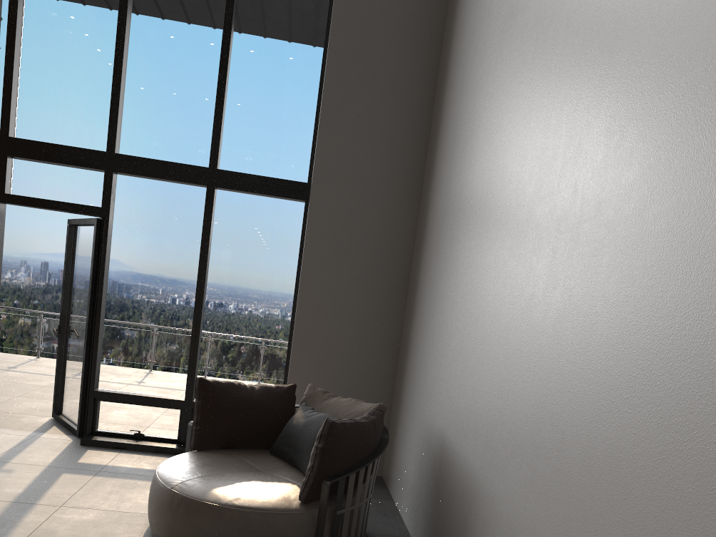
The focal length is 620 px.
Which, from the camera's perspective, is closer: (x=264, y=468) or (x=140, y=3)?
(x=264, y=468)

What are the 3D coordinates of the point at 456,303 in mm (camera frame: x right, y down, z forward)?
(607, 216, 3848)

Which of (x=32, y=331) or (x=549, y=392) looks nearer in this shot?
(x=549, y=392)

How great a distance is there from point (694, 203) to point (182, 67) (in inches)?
195

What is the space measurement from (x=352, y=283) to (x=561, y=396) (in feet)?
11.3

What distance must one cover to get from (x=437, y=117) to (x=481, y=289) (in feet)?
8.00

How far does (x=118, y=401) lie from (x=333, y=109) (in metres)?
3.17

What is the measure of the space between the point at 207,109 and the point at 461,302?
3.18 metres

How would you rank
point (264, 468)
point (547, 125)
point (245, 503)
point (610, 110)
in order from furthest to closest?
point (264, 468)
point (245, 503)
point (547, 125)
point (610, 110)

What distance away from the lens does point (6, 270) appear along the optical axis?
21703 millimetres

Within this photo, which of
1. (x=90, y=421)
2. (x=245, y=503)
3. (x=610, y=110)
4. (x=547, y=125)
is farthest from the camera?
(x=90, y=421)

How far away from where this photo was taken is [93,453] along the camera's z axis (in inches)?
199

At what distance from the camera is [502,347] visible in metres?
2.90

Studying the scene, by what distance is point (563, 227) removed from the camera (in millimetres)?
2453

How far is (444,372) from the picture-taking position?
12.7ft

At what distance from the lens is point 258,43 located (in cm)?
580

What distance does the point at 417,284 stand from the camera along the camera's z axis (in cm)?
519

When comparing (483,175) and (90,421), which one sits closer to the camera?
(483,175)

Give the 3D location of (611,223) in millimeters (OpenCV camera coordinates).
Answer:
(825, -142, 2080)

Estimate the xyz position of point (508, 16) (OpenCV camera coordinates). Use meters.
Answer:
(0.84, -1.38, 3.74)

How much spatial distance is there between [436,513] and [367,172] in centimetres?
307

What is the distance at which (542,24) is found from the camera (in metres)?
3.13

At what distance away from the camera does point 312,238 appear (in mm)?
5504
